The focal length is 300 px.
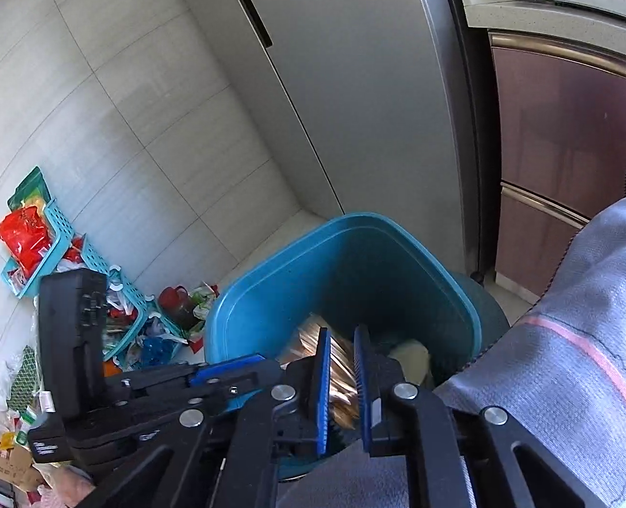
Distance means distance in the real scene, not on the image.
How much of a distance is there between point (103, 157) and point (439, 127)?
3.450 ft

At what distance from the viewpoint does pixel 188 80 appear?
895mm

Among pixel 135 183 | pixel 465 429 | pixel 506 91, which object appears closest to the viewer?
pixel 465 429

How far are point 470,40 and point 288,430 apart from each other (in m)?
0.56

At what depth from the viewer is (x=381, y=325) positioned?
0.33 m

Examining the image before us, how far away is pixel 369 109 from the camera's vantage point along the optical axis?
572 millimetres

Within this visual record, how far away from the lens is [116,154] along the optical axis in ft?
2.79

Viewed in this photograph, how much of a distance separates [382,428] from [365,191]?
820mm

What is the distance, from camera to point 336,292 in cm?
32.2

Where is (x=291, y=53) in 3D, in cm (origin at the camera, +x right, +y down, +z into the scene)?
(-6.3, -49.6, 60.8)

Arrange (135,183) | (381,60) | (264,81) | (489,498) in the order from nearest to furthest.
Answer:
(489,498) → (381,60) → (264,81) → (135,183)

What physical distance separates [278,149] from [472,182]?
0.78 metres

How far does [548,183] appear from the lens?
1.366 feet

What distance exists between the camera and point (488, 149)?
501mm

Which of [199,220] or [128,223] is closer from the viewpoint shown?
[128,223]

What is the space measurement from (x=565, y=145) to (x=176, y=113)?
1150mm

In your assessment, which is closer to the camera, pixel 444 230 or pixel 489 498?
pixel 489 498

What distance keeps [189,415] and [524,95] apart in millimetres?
560

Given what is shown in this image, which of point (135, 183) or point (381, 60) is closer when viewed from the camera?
point (381, 60)

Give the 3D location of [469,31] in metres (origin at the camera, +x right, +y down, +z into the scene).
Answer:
(0.247, -0.378, 0.335)

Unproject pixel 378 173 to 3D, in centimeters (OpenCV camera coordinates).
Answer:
(16.4, -20.6, 72.5)

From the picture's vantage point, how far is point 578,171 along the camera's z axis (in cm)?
33.8

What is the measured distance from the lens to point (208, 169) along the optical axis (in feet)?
3.62
